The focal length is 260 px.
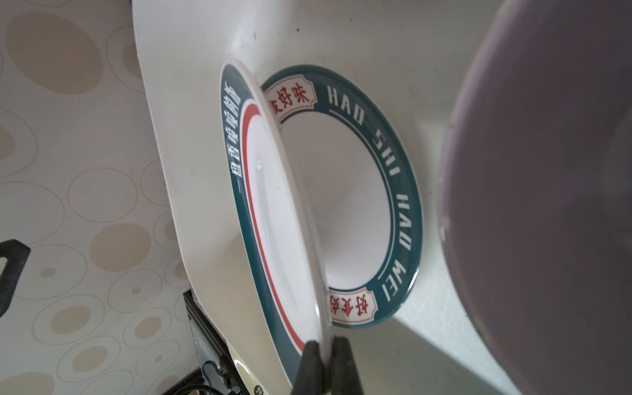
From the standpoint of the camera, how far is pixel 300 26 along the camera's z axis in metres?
0.17

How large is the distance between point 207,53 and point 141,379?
809 millimetres

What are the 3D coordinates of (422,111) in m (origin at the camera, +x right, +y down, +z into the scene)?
(0.054, -0.041, 0.129)

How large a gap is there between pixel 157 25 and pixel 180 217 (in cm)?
14.3

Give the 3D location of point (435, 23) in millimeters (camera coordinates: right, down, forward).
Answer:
(54, -73, 114)

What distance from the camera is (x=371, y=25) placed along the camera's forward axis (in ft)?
0.45

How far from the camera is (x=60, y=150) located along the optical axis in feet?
1.50

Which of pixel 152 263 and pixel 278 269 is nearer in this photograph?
pixel 278 269

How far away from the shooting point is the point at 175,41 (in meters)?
0.20

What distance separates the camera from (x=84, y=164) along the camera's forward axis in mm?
482

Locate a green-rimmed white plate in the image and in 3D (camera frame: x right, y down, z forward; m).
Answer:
[267, 202], at (-0.030, 0.003, 0.163)

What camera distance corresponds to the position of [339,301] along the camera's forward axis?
20.4cm

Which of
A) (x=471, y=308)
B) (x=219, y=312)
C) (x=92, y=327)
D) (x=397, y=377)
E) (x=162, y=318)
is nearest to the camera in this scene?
(x=471, y=308)

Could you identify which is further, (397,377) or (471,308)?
(397,377)

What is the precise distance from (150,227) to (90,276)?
0.13 m

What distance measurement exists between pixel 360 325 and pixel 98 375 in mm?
728

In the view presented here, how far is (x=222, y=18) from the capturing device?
0.21m

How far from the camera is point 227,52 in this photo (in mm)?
230
